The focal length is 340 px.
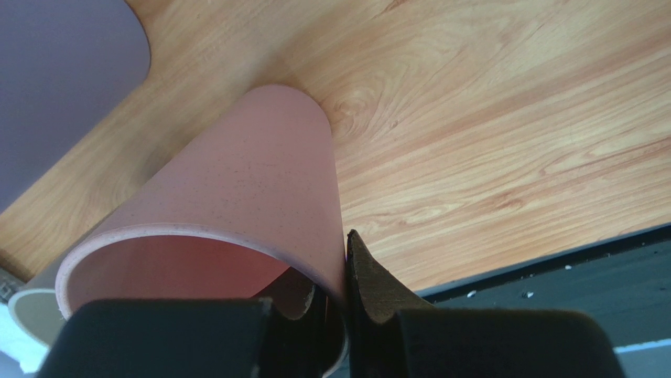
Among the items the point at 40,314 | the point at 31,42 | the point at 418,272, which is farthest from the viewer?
the point at 418,272

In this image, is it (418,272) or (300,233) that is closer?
(300,233)

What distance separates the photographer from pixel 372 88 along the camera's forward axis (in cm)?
18.4

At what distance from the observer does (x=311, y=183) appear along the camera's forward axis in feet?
0.376

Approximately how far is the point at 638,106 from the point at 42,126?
0.265 metres

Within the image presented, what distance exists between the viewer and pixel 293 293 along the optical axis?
79 millimetres

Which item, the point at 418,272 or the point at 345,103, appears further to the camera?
the point at 418,272

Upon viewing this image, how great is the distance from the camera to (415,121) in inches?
7.59

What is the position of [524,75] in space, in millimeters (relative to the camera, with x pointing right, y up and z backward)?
(93, 59, -171)

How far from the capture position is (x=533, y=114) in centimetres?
18.2

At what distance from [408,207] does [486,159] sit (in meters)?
0.058

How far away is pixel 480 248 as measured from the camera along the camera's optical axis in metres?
0.248

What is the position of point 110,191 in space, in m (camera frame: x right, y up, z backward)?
(-0.174, 0.001, -0.255)

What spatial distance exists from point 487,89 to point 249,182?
14.0 centimetres

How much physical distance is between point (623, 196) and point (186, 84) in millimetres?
271

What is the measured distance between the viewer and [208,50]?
0.594ft

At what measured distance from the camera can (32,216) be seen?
0.284 meters

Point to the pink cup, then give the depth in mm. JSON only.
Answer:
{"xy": [236, 197], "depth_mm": 90}
